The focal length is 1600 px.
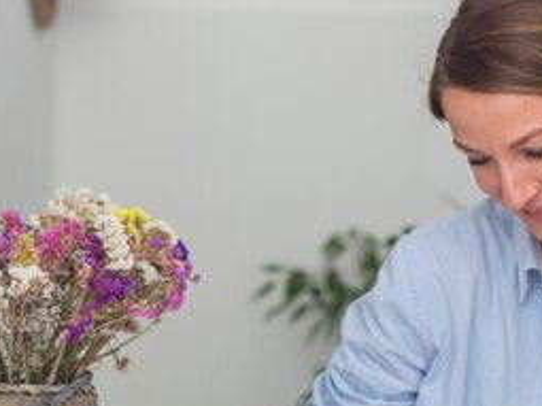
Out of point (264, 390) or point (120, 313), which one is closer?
point (120, 313)

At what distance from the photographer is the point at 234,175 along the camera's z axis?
3.43m

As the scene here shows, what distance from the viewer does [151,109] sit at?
3.43 metres

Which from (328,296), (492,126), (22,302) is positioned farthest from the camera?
(328,296)

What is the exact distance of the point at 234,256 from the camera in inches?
134

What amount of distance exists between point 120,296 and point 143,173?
6.36 ft

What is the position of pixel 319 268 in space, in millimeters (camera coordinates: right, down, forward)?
(104, 140, 3389)

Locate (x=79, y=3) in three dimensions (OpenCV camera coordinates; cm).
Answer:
(-41, -43, 344)

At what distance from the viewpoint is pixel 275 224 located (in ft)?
11.2

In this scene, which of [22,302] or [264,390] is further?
[264,390]

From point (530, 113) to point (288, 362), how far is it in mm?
1665

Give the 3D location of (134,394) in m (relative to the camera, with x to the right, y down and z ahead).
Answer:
(-0.29, 0.41, 3.38)

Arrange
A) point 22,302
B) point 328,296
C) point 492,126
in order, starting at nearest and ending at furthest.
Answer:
point 22,302, point 492,126, point 328,296

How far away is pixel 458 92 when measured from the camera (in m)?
1.87

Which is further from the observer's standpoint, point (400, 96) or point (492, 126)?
point (400, 96)

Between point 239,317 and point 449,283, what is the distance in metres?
1.43

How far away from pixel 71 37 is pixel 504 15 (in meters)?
1.73

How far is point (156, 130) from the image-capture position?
3.43m

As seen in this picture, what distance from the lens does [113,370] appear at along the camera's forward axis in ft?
11.1

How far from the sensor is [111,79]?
344cm

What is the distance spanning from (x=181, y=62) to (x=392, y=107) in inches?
18.1

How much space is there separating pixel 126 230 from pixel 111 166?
6.27ft

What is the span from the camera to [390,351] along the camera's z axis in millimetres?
1971
